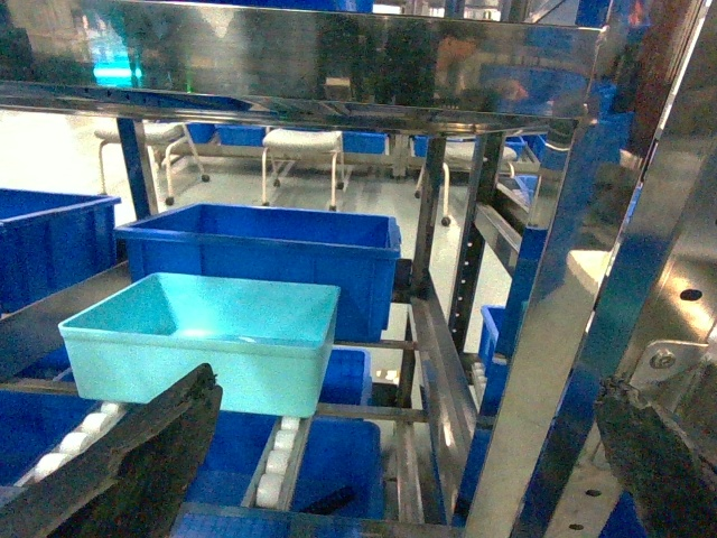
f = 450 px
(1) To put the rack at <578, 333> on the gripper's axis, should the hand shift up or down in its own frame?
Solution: It's down.
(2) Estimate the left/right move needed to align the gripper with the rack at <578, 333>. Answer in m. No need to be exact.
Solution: My estimate is 0.11 metres to the right.
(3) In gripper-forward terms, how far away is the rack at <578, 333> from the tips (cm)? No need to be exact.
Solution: The rack at <578, 333> is 13 centimetres ahead.
